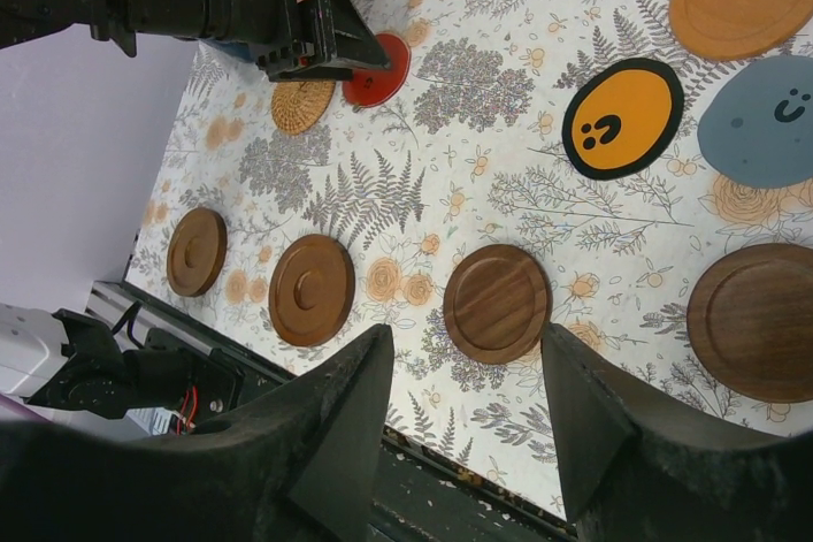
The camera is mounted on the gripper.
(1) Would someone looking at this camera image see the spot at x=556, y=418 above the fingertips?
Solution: No.
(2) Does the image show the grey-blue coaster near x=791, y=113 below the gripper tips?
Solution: No.
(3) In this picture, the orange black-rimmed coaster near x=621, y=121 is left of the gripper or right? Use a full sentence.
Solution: To bring the tool in line with the orange black-rimmed coaster near x=621, y=121, nudge it right.
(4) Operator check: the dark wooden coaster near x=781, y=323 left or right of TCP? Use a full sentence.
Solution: To center on the dark wooden coaster near x=781, y=323, the arm must translate right.
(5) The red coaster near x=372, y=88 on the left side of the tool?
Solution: Yes.
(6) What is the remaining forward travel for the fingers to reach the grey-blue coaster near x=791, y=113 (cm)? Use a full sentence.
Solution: Along the gripper's pointing direction, the grey-blue coaster near x=791, y=113 lies ahead of the fingertips by 18.1 cm.
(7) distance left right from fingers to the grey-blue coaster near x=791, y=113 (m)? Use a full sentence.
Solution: Taken left-right from the claw, the grey-blue coaster near x=791, y=113 is located 0.194 m right.
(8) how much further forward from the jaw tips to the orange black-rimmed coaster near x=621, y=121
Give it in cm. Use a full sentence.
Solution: The approach depth from the fingertips to the orange black-rimmed coaster near x=621, y=121 is about 22.4 cm.
